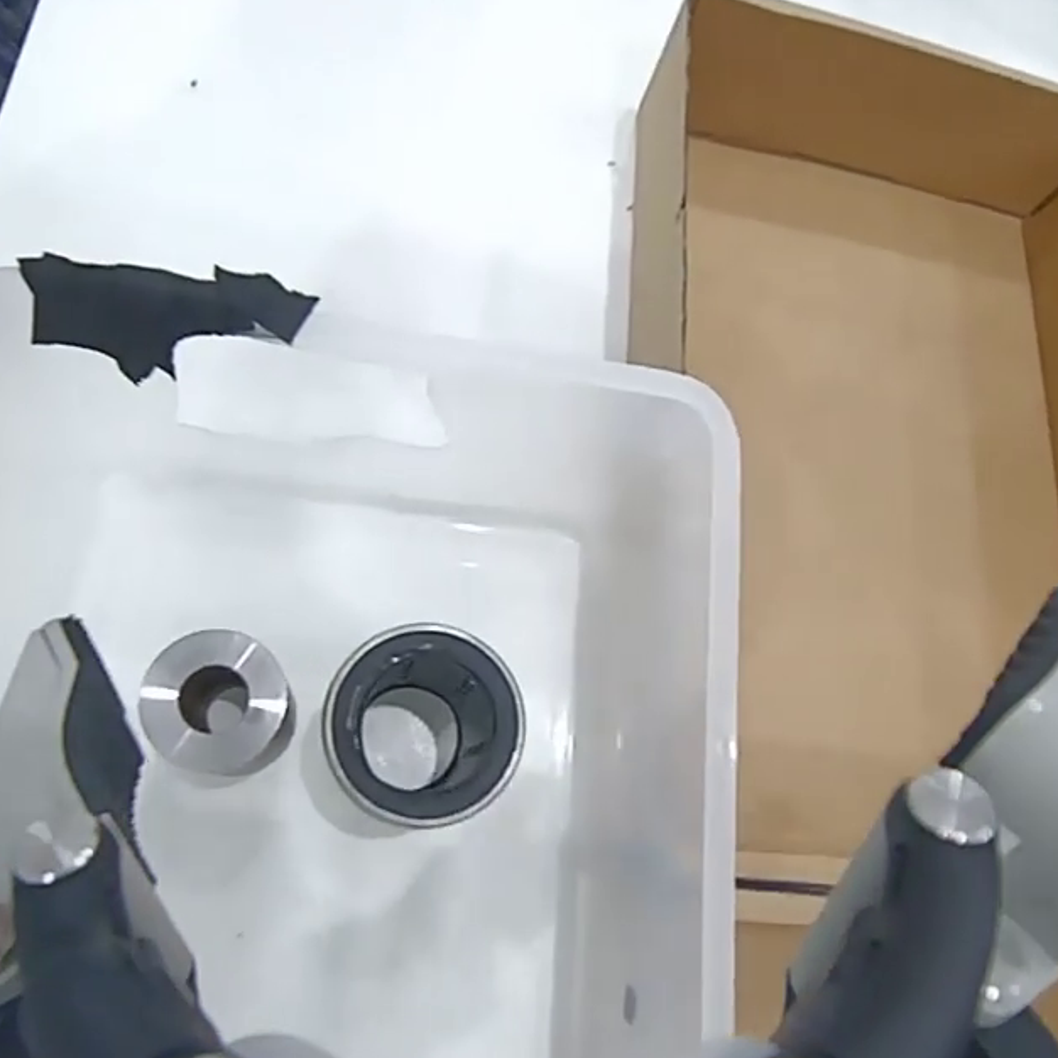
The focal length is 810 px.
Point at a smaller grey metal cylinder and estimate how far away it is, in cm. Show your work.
Pixel: (217, 708)
Edge pixels: (182, 640), (248, 771)
Size in pixels = √((248 - 182)² + (771 - 640)²) = 147 px
Actual size ≈ 4.0 cm
Depth = focal length × actual size / size in pixels = 810 × 4.0 / 147 = 22.0 cm
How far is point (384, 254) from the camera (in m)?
0.320
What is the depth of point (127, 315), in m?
0.195
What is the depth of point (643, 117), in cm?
34.7
